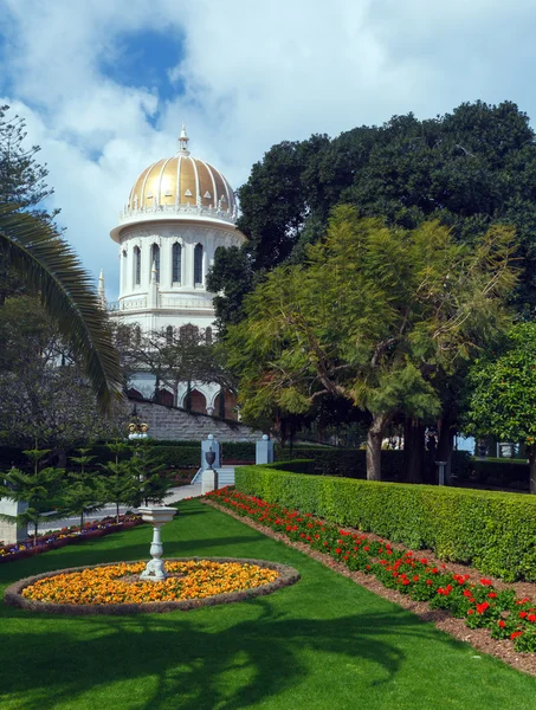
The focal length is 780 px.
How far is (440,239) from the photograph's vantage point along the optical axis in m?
19.4

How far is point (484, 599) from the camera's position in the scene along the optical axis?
25.9 ft

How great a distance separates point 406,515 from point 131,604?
17.1 feet

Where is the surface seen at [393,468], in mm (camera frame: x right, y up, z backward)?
(4784, -4310, -29656)

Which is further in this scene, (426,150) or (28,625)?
(426,150)

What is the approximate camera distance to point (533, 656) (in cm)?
657

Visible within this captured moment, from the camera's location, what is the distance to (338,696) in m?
5.85

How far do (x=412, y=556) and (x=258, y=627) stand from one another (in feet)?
13.4

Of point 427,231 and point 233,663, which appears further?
point 427,231

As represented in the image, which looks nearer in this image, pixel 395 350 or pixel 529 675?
pixel 529 675

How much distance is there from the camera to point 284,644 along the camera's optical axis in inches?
280

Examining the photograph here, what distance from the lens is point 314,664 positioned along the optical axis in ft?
21.4

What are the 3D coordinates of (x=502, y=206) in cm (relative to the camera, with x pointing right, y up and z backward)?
(776, 492, -2575)

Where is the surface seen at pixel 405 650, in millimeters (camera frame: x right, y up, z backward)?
(1224, -2633, -6934)

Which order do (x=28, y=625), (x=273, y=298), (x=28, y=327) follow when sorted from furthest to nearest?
(x=28, y=327) → (x=273, y=298) → (x=28, y=625)

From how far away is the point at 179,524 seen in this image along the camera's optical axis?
16.7 metres

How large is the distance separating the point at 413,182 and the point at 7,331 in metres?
16.3

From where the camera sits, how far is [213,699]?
5770 mm

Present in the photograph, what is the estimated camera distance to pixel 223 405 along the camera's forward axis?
55438mm

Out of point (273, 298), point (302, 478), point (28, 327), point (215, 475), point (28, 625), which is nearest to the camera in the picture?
point (28, 625)

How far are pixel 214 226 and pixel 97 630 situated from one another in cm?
5873

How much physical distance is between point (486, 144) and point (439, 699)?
25093 mm

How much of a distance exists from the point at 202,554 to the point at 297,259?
1449 cm
